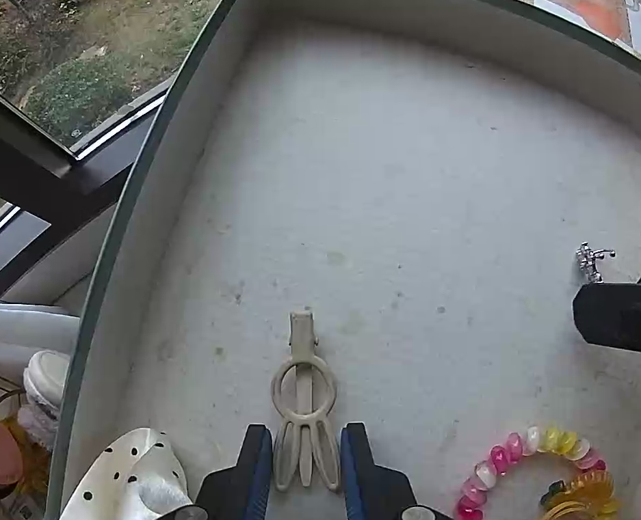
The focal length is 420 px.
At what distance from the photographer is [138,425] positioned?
13.1cm

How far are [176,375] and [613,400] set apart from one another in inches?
6.37

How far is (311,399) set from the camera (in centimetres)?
12.5

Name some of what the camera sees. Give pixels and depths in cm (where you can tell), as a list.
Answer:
- white tray (440, 26): 15.5 cm
- beige hair clip (304, 403): 12.4 cm
- white polka-dot scrunchie (130, 486): 9.1 cm
- yellow hair tie (586, 506)

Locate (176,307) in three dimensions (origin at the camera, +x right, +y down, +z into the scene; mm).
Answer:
(-50, 16, 140)

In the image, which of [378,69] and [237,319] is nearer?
[237,319]

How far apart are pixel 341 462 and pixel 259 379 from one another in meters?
0.039

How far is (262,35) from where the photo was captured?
166 mm

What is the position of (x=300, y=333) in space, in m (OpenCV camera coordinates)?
(-0.006, 0.022, 0.124)

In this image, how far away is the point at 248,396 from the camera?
0.431 feet

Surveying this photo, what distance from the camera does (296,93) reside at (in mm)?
159

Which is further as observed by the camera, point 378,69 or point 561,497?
point 378,69

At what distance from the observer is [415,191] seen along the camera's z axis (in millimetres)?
146

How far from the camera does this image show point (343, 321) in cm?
13.6

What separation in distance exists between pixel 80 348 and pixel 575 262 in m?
0.171

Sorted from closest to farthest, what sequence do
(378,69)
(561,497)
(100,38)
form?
(561,497) < (378,69) < (100,38)

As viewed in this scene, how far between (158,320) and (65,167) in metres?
0.565

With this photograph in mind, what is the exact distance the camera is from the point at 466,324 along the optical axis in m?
0.134
